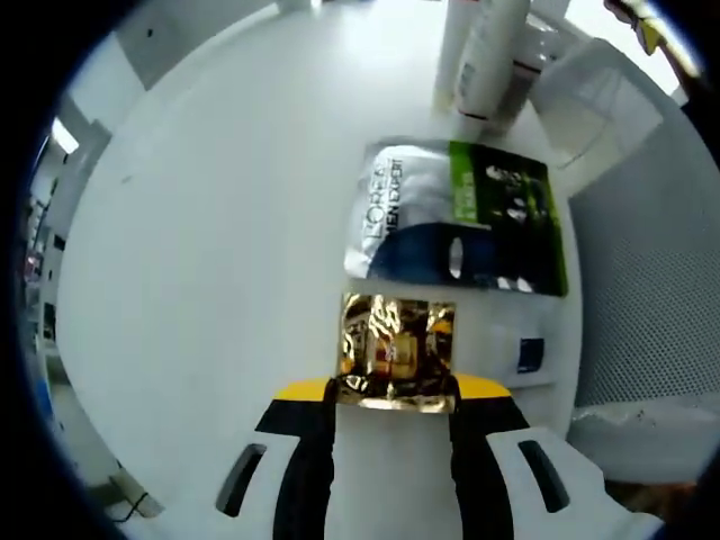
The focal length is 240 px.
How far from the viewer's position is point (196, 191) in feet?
0.53

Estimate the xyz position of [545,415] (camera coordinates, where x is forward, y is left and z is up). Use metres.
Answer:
(0.115, -0.113, -0.096)

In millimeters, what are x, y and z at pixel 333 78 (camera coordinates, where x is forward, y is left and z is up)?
(195, 54, 224)

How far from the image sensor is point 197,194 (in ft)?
0.53

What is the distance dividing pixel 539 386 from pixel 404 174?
0.566 ft

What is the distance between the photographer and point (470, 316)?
0.13 meters

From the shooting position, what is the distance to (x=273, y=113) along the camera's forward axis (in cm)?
18.3

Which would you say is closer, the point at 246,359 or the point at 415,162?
the point at 246,359

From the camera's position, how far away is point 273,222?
151 mm

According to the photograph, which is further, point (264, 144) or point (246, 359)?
point (264, 144)

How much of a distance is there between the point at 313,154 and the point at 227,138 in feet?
0.38

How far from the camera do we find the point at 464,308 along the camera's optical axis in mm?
135

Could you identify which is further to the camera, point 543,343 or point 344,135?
point 344,135

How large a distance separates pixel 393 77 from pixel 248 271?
0.24 meters

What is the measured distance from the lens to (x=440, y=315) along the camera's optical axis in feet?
0.43

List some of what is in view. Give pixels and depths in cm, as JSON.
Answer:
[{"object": "crinkly gold foil sachet", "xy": [397, 351], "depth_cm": 12.6}]

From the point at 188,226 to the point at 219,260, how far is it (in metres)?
0.06

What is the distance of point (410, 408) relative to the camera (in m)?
0.12
